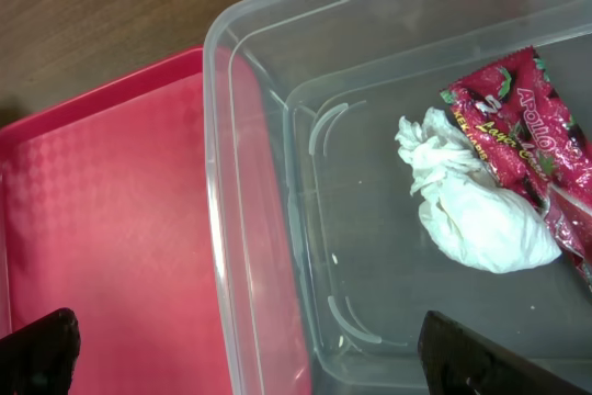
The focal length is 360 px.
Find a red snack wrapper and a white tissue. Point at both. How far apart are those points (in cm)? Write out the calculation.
Red snack wrapper: at (519, 125), depth ≈ 17.3 cm
White tissue: at (485, 225), depth ≈ 15.8 cm
Gap in the image plane ≈ 5.5 cm
Depth gap = 17.3 − 15.8 = 1.5 cm
Distance = √(gap in the image plane² + depth gap²) = √(5.5² + 1.5²) = 5.7 cm
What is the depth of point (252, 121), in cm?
17.5
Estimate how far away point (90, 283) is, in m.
0.296
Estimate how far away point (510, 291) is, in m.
0.186
